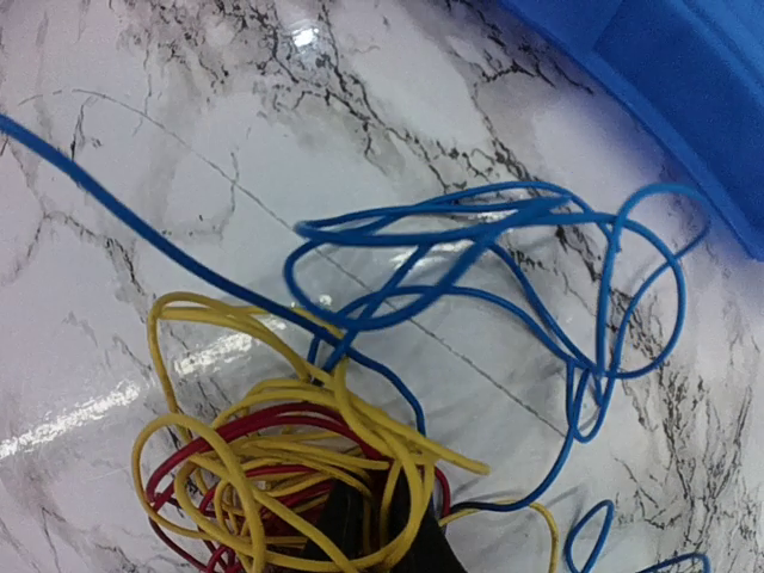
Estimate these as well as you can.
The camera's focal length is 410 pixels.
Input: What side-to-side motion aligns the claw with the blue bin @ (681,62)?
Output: 6.3 cm right
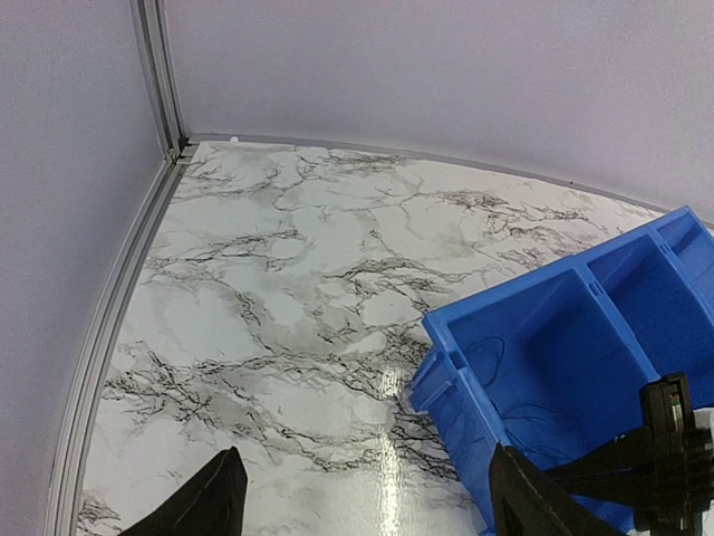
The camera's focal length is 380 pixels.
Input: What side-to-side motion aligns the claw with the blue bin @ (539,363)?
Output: 17.4 cm right
